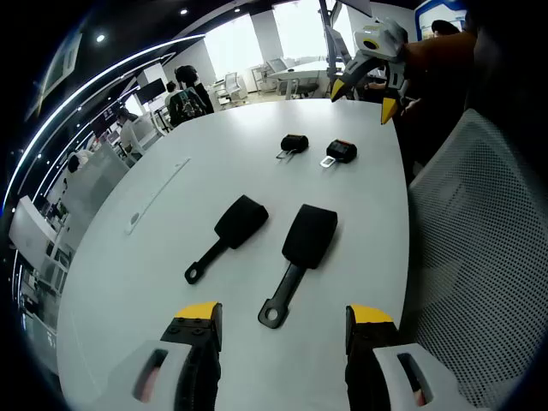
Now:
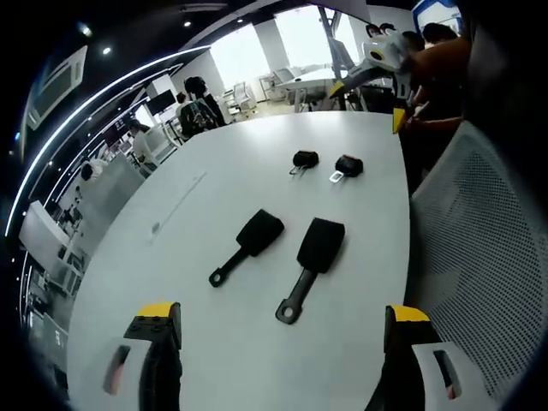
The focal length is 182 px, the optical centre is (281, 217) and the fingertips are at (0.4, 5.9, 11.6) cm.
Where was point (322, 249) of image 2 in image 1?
[311, 241]
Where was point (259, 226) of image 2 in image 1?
[241, 214]
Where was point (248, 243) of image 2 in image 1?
[228, 234]
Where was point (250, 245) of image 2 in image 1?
[230, 236]
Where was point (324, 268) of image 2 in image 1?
[314, 263]
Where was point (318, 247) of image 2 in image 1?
[307, 238]
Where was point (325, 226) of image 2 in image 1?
[315, 214]
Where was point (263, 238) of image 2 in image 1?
[244, 228]
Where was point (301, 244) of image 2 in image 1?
[288, 234]
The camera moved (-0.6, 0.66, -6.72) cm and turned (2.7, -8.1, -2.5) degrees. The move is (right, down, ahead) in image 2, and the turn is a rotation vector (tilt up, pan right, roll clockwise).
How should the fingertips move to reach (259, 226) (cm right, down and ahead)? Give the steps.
Match in image 1: (241, 214)
Lens distortion: small
Without the rotation = (241, 214) rotated by (-2.7, 8.1, 2.5) degrees = (267, 221)
Shift in x = 267 - 259 = 8 px, too small to triangulate
Depth ≈ 29.0 cm
Right of the camera = (x - centre x) × depth / focal length = (259 - 281) × 29.0 / 182 = -3.5 cm
Down from the camera = (y - centre y) × depth / focal length = (226 - 217) × 29.0 / 182 = 1.4 cm
Offset = (right, down, depth) - fingertips = (-3.5, 1.4, 29.0) - (0.4, 5.9, 11.6) = (-3.9, -4.5, 17.4) cm
If I closed now, would that point be between the fingertips? no
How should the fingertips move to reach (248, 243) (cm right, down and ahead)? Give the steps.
Match in image 1: (228, 234)
Lens distortion: too large to triangulate
Depth ≈ 28.7 cm
Right of the camera = (x - centre x) × depth / focal length = (248 - 281) × 28.7 / 182 = -5.2 cm
Down from the camera = (y - centre y) × depth / focal length = (243 - 217) × 28.7 / 182 = 4.1 cm
Offset = (right, down, depth) - fingertips = (-5.2, 4.1, 28.7) - (0.4, 5.9, 11.6) = (-5.6, -1.8, 17.1) cm
If I closed now, would that point be between the fingertips? no
